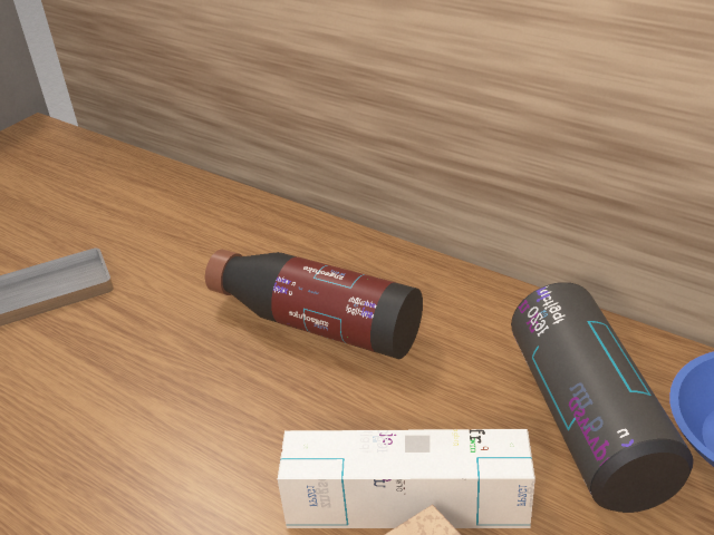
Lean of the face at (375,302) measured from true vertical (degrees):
62
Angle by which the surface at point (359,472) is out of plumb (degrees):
88
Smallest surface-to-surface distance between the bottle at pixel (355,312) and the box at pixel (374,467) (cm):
8.2
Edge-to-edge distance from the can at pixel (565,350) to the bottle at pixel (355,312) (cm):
6.0
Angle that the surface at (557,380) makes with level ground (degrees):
59
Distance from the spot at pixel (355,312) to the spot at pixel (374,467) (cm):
12.4
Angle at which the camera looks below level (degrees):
37
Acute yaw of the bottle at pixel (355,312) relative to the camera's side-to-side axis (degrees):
27
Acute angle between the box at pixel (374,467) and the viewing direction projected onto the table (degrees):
85
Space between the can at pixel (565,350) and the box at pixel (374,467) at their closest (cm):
2.3
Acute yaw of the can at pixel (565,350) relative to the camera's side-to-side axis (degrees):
80
